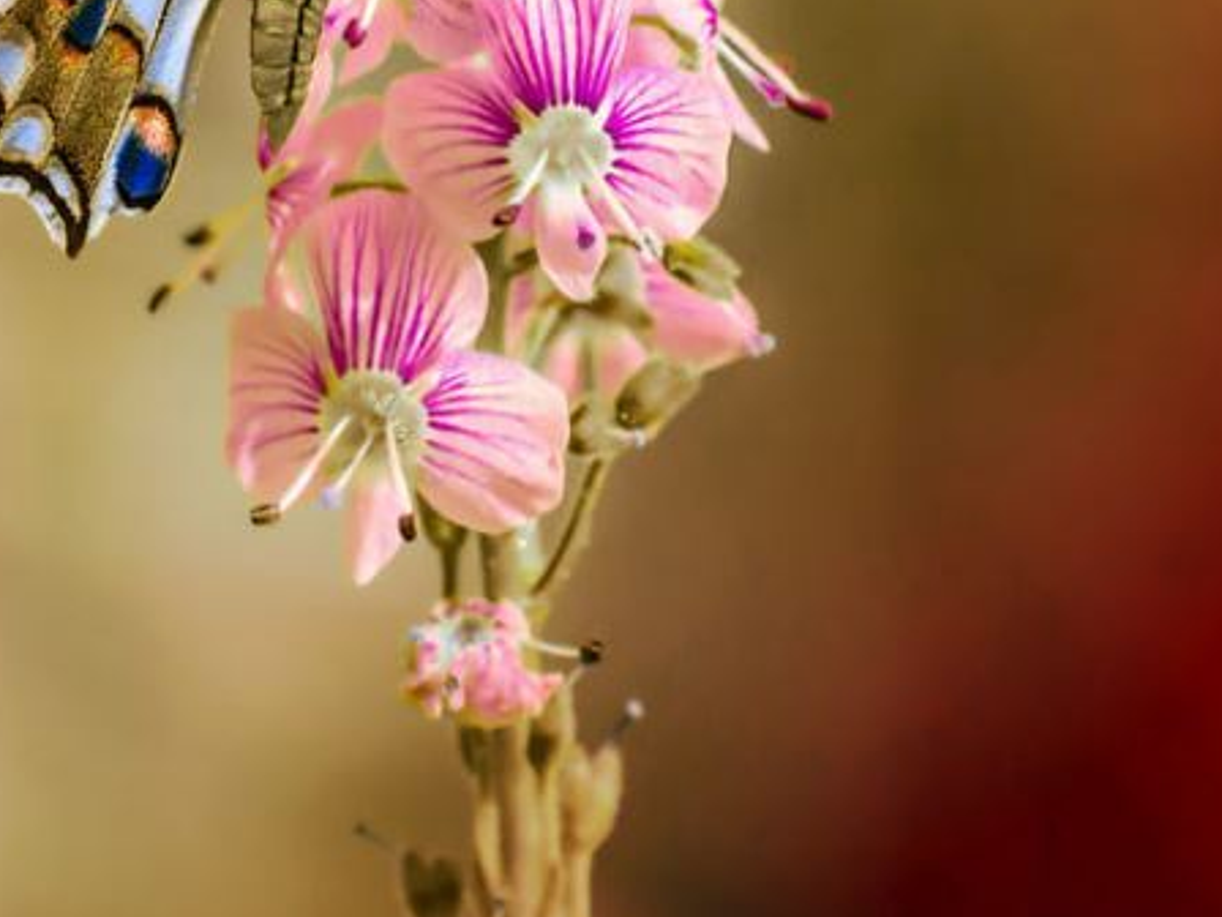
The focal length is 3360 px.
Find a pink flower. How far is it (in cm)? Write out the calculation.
Position in the image: (388, 388)
Opposite edges: (295, 241), (484, 533)
Size in the image = sqrt((484 - 295)^2 + (533 - 241)^2) = 348 px
True size ≈ 2.1 cm
Depth = focal length * true size / size in the image = 3360 * 2.1 / 348 = 20.3 cm
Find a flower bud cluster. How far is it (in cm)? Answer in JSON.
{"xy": [508, 162], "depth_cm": 20.4}
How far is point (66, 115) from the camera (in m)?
0.215
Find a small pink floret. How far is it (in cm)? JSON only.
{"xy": [475, 664], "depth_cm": 20.0}
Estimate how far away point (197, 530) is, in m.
0.282
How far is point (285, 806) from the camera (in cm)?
28.1
